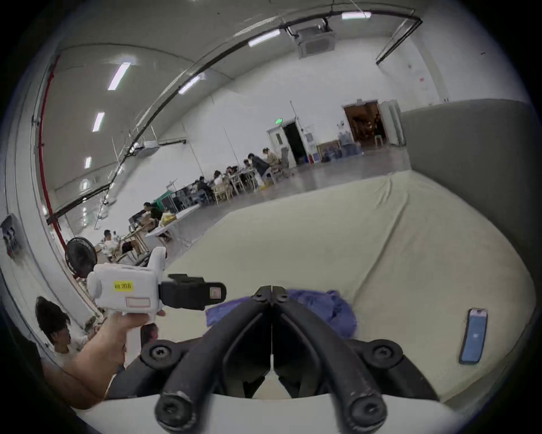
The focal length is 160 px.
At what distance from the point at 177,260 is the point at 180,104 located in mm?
8469

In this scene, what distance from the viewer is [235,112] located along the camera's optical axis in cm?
652.9

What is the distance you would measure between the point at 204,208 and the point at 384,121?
8.23m

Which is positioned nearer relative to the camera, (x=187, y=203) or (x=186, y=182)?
(x=187, y=203)

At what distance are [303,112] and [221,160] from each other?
4.76 metres

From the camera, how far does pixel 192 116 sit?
7088 mm

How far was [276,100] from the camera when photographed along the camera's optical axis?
230.72 inches

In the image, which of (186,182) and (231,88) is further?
(186,182)

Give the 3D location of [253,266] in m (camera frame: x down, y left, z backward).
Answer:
(0.234, 0.083, -0.733)

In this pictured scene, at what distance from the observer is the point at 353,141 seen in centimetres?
548.7

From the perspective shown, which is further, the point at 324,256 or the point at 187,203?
the point at 187,203

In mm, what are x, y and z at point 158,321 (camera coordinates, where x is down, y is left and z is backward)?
(502, 541, -540)

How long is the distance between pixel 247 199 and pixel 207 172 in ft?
17.01

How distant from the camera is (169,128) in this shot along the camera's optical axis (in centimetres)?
772.5

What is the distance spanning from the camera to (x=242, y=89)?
19.363 ft

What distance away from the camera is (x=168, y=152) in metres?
8.53

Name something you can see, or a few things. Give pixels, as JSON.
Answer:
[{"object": "blue phone", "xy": [473, 336]}]

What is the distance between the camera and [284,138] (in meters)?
6.61
